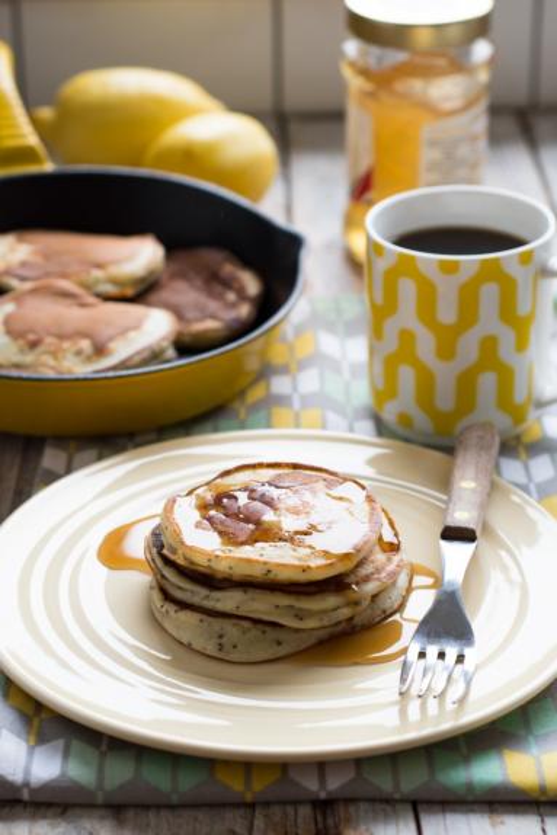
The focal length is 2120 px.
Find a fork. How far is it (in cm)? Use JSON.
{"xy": [457, 554], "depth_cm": 85.6}
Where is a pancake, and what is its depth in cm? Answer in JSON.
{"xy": [263, 633], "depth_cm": 79.6}
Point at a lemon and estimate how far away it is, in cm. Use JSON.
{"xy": [118, 112], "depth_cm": 122.9}
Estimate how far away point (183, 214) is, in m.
1.132
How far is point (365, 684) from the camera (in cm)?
79.4
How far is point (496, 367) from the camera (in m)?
0.956
